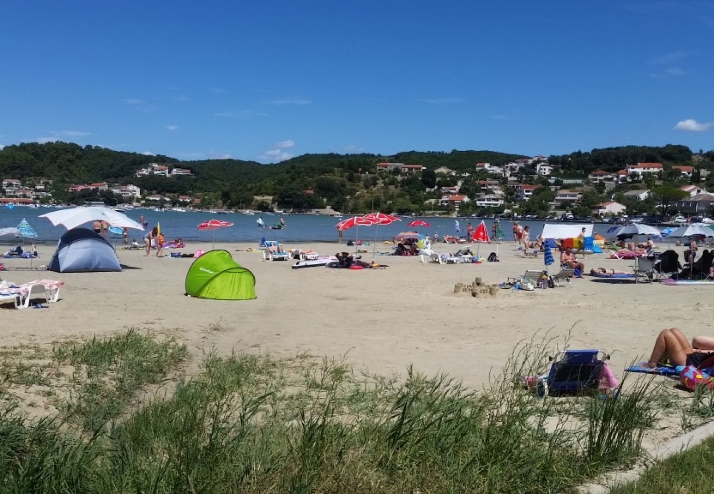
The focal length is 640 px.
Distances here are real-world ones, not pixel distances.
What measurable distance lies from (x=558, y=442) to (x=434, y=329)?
5.85 metres

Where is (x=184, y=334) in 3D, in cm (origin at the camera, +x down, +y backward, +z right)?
(127, -927, -249)

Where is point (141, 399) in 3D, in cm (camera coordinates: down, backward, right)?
(144, -603, -203)

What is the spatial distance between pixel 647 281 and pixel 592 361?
1262cm

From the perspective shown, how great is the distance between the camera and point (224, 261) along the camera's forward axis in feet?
44.3

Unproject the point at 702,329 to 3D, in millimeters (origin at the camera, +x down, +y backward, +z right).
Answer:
(1323, -10320, 5571)

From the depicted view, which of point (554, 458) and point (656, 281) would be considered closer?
point (554, 458)

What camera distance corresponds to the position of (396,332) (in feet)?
32.8

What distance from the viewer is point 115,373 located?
261 inches

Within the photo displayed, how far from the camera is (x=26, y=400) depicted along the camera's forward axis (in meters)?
5.52

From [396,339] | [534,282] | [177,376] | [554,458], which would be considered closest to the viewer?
[554,458]

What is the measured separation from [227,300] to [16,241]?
25.8m

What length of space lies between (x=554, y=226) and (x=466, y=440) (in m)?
25.7

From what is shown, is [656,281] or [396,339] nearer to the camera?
[396,339]

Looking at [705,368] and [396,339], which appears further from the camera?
[396,339]

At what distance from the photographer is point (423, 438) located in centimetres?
414

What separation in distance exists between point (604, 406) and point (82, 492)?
3.55 meters

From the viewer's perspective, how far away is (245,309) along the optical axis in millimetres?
12023

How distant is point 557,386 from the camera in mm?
6281

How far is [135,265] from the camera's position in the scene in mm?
20359

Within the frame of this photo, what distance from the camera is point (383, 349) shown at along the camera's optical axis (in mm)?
8609

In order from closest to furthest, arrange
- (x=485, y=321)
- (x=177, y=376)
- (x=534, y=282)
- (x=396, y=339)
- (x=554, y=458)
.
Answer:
(x=554, y=458)
(x=177, y=376)
(x=396, y=339)
(x=485, y=321)
(x=534, y=282)

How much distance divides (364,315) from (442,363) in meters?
3.99
